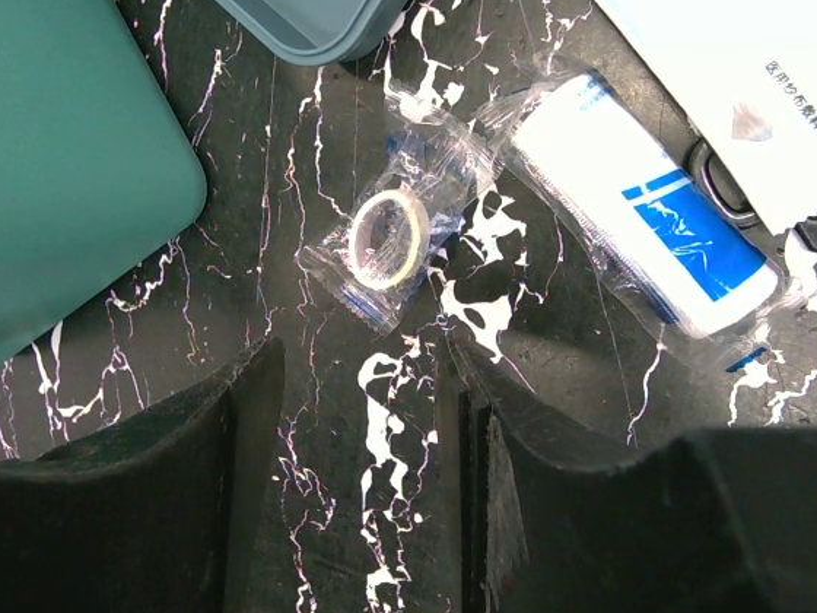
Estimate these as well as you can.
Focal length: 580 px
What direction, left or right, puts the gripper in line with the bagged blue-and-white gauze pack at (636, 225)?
For alignment with the bagged blue-and-white gauze pack at (636, 225), the direction of travel is right.
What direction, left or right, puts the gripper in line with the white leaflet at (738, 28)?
For alignment with the white leaflet at (738, 28), the direction of travel is right.
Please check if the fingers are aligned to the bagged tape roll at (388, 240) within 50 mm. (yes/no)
Yes
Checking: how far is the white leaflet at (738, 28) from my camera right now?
The camera depth at the white leaflet at (738, 28) is 159 mm.
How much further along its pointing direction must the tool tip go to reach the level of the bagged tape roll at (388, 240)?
Depth-wise, along the approach, the bagged tape roll at (388, 240) lies in front of the fingers by 64 mm.
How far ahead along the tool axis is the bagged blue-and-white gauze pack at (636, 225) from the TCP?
Along the gripper's pointing direction, the bagged blue-and-white gauze pack at (636, 225) lies ahead of the fingertips by 31 mm.
